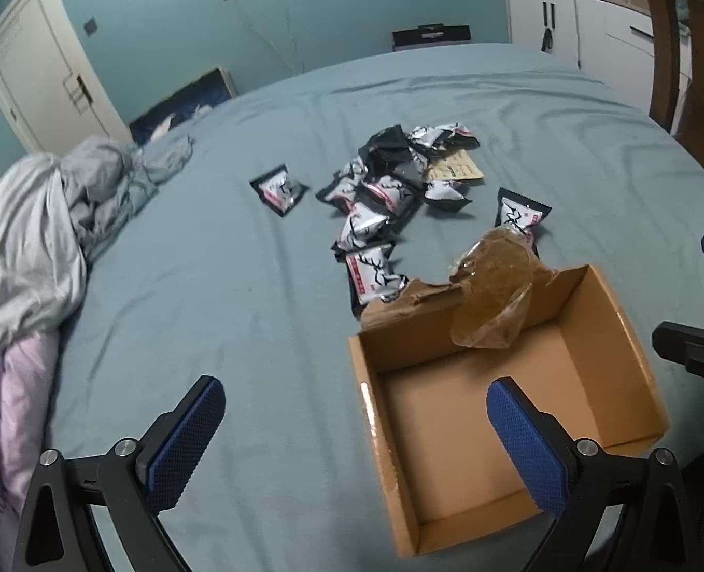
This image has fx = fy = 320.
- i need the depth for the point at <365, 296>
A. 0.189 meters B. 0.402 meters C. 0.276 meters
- C
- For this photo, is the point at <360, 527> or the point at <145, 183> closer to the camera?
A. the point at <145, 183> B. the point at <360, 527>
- B
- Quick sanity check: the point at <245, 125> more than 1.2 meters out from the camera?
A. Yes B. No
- B
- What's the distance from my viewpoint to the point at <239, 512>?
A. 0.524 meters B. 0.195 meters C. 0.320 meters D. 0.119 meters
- B
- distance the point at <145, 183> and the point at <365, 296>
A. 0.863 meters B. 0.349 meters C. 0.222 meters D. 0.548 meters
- D
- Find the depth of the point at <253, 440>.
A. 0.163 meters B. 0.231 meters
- B
